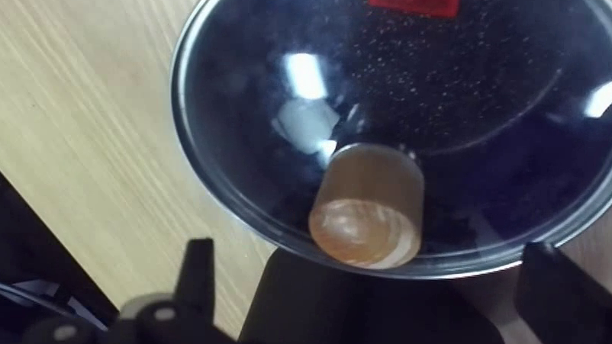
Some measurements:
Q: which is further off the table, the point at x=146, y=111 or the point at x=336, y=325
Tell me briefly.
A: The point at x=336, y=325 is higher.
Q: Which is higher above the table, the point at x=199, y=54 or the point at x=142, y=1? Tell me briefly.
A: It's the point at x=199, y=54.
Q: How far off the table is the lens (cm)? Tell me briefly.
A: It's 25.4 centimeters up.
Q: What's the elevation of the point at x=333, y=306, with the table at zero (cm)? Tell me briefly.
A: Its height is 7.7 centimeters.
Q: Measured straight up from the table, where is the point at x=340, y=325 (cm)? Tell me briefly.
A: Its height is 8.8 centimeters.
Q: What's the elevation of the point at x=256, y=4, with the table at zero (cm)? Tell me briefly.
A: It's 8.7 centimeters up.
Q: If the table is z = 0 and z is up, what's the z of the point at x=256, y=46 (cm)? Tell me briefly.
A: It's 8.7 centimeters up.
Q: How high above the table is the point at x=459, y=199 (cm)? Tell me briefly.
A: It's 8.6 centimeters up.
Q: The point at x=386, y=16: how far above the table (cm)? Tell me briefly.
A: Its height is 9.4 centimeters.
